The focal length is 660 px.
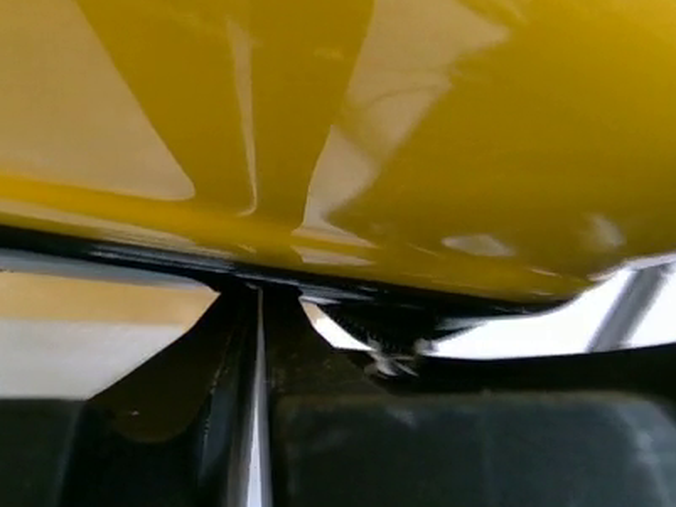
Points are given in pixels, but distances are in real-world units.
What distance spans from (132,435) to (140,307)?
0.690 feet

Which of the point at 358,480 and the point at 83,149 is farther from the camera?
the point at 83,149

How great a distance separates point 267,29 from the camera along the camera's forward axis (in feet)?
0.231

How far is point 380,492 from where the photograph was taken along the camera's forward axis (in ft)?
0.104

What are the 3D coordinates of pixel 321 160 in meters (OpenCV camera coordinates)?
(-0.002, -0.013, 0.091)

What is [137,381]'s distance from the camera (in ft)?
0.281

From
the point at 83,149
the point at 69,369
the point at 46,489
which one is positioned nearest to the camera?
the point at 46,489

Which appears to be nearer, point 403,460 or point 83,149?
point 403,460

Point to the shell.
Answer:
(326, 2)

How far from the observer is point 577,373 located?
0.146 meters

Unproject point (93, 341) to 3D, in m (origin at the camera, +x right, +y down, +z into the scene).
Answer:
(-0.087, 0.031, 0.230)

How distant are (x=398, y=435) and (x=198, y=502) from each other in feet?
0.091

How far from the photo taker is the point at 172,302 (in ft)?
0.822

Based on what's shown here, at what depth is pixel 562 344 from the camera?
1.465 ft

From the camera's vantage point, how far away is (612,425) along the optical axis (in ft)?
0.115

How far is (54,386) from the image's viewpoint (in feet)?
0.712
